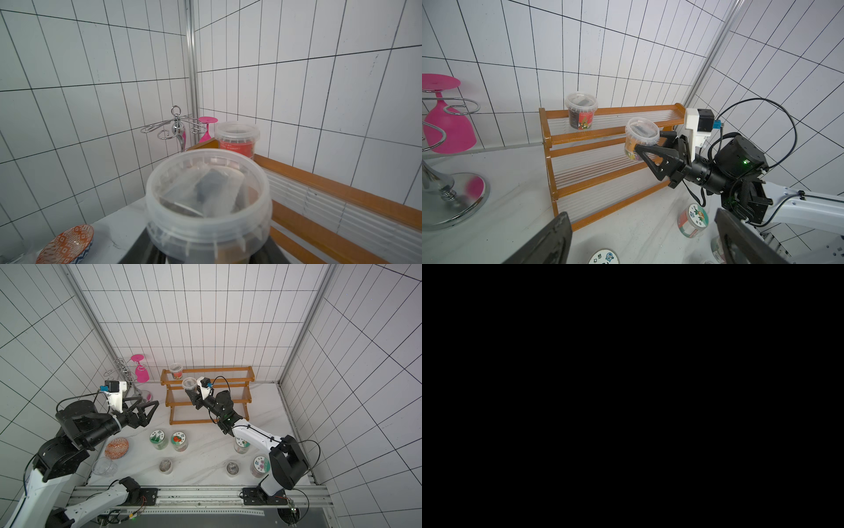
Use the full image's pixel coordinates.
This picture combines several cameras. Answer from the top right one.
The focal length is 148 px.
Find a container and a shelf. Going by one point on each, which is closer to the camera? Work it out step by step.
Container: at (642, 134), depth ≈ 27.9 cm
Shelf: at (585, 134), depth ≈ 34.7 cm
Compare the depths: 27.9 < 34.7
Answer: container
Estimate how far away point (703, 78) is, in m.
0.881
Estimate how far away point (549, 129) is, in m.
0.328
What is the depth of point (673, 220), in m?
0.571
